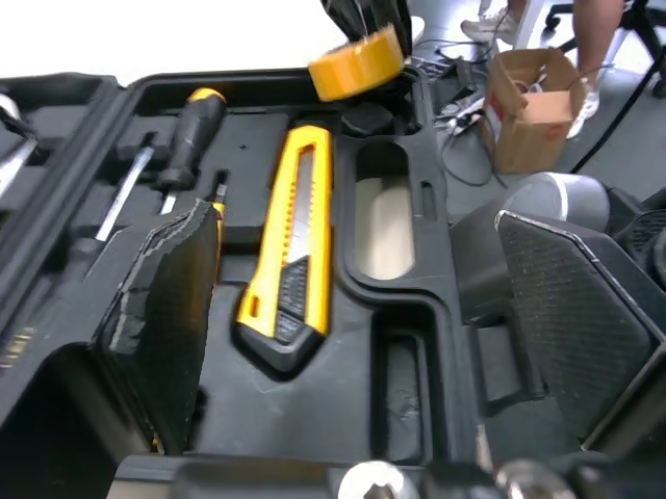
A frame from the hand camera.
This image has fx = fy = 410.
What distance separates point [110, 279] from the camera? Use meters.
About 0.061 meters
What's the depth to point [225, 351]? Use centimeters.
About 16.0 centimeters
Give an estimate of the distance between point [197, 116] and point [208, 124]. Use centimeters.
About 0.8 centimeters
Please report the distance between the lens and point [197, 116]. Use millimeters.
About 239 millimeters
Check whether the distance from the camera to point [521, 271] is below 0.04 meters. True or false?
False
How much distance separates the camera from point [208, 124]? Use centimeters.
About 23.9 centimeters
